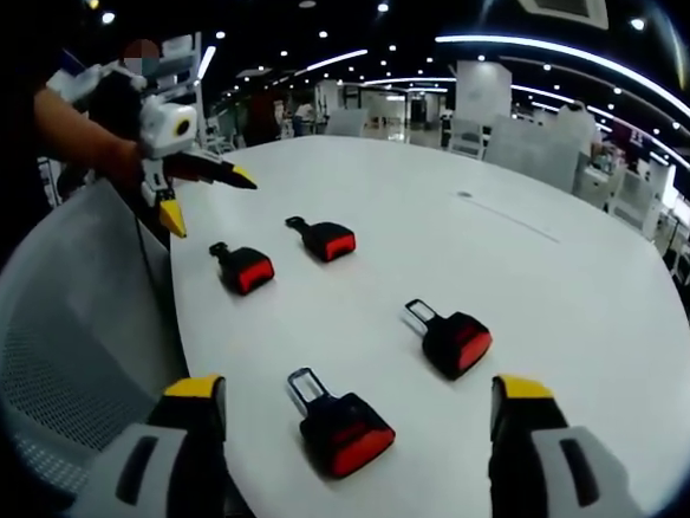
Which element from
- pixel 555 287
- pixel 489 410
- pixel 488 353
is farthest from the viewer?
pixel 555 287

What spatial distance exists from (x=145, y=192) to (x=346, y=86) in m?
6.92

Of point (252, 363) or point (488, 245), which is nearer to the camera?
point (252, 363)

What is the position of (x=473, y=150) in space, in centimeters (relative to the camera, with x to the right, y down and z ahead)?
(154.5, -133.1, 254.4)

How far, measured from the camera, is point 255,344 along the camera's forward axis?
213 mm

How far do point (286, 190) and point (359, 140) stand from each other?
1.01m

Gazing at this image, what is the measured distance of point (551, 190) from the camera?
68.7 cm

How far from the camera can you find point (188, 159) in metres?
0.28

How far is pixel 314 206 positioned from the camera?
0.49 m

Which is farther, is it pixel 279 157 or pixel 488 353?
pixel 279 157

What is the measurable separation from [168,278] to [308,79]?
702.6 cm

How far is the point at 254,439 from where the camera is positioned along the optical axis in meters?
0.14

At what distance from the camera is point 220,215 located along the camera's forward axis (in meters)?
0.49

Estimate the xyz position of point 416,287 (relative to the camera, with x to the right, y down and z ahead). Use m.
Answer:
(0.081, 0.032, 0.273)

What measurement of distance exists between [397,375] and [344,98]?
6.94m

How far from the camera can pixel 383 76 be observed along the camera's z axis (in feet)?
17.48

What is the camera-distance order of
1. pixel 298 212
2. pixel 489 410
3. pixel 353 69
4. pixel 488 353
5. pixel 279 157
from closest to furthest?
pixel 489 410 < pixel 488 353 < pixel 298 212 < pixel 279 157 < pixel 353 69

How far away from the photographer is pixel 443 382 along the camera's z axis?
6.81 inches

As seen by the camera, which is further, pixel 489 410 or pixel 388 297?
pixel 388 297

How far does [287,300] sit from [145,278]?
0.22 metres

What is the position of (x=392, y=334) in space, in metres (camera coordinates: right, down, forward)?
(0.044, 0.069, 0.220)

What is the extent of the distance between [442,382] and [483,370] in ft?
0.14

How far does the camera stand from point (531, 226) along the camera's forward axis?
0.41 m
